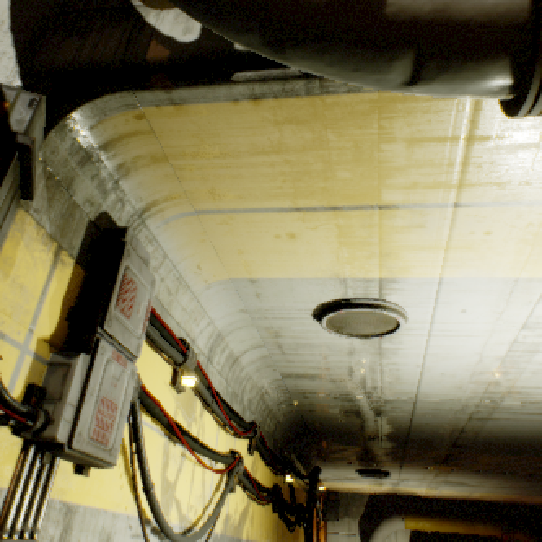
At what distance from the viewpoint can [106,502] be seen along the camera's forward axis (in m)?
3.39

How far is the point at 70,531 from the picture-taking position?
118 inches

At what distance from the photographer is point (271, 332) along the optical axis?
18.7ft

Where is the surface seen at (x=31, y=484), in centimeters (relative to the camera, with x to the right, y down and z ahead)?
(-110, 95, 258)

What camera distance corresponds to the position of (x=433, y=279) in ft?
14.0

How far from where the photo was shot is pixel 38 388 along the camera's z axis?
101 inches

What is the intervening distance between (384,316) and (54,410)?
3108 millimetres

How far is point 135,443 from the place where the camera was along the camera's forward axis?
3.53 metres

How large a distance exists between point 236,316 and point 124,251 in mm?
2341

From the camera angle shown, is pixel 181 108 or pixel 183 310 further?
pixel 183 310

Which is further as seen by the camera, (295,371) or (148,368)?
(295,371)

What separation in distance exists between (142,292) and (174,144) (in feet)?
3.15

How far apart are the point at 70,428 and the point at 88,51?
1.91 m

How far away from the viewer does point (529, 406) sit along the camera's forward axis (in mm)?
7423

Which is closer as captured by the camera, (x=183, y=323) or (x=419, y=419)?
(x=183, y=323)

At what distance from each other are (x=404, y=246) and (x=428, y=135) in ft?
4.03

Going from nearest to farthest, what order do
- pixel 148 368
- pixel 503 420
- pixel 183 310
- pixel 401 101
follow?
pixel 401 101
pixel 148 368
pixel 183 310
pixel 503 420

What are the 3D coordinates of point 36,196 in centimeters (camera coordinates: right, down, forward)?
(-115, -38, 253)

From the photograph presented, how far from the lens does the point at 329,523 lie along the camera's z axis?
1812cm

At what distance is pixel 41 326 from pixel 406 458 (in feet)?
35.0

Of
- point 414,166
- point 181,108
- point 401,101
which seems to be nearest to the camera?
point 401,101

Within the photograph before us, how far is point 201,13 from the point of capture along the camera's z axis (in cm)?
190

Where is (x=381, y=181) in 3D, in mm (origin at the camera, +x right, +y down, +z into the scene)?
(679, -568, 3154)
